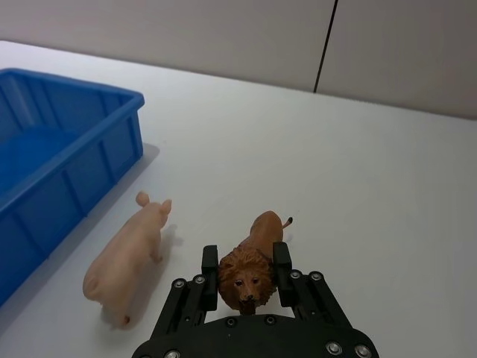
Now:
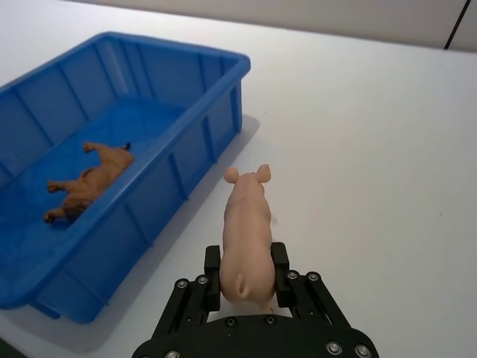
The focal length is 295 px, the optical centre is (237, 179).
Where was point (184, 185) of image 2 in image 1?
[82, 202]
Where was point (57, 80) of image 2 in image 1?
out of view
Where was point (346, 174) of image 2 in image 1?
[229, 188]
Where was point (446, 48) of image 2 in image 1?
[314, 91]
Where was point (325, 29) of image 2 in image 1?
[223, 73]
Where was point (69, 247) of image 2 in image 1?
out of view
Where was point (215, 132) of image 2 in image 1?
[112, 156]
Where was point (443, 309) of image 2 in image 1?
hidden
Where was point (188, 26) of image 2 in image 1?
[100, 66]
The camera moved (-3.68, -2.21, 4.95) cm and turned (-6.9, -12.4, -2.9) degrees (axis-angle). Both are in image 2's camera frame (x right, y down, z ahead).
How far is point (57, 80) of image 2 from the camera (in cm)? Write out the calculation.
Same point in image 1: out of view, so can't triangulate
Depth by eye: about 27.6 cm
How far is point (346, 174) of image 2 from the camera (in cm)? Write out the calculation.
Same point in image 1: (229, 188)
Lens distortion: small
Corrected for the turn = (229, 188) rotated by (6.9, 12.4, 2.9) degrees = (294, 153)
Parallax in x = 294 - 346 = -52 px
Pixels from centre = 294 - 237 = 57 px
Depth = (focal length * move right - pixels from centre * move ahead) / parallax = (295 * (-3.68) - 57 * 4.95) / (-52) = (-1085.6 - 282.15) / (-52) = -1367.75 / (-52) = 26.3 cm
